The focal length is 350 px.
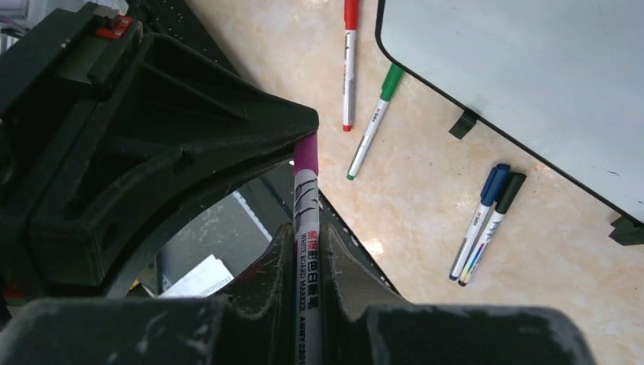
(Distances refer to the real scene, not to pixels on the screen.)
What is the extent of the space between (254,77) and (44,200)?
14.06 inches

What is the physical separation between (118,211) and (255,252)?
18.34 inches

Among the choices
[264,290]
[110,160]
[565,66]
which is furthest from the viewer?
[565,66]

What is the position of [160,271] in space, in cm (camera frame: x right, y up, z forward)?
(-33.3, -18.4, 70.7)

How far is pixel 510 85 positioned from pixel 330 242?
0.617 ft

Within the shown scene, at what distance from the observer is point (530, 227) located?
1.055ft

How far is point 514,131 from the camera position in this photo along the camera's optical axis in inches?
10.57

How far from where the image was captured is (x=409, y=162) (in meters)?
0.355

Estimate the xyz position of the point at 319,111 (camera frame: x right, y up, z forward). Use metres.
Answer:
(-0.003, 0.078, 0.383)

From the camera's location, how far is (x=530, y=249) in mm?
329

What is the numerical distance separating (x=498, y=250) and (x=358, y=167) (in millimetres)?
164

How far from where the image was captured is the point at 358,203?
1.339 feet

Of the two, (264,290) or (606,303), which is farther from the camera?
(606,303)

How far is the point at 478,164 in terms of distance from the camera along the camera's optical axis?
32.1 cm

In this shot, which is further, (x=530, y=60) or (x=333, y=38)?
(x=333, y=38)

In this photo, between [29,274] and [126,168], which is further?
[126,168]

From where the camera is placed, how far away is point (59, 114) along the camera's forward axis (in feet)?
0.336

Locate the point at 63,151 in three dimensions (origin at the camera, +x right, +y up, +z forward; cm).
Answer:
(-6.4, 0.8, 8.4)

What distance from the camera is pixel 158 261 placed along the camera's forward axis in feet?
2.271

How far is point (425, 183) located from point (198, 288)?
1.593 feet

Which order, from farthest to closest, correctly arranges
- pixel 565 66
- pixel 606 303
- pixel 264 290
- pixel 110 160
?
pixel 606 303, pixel 565 66, pixel 110 160, pixel 264 290

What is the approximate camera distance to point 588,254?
0.306 metres

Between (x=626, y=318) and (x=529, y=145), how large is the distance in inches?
7.65
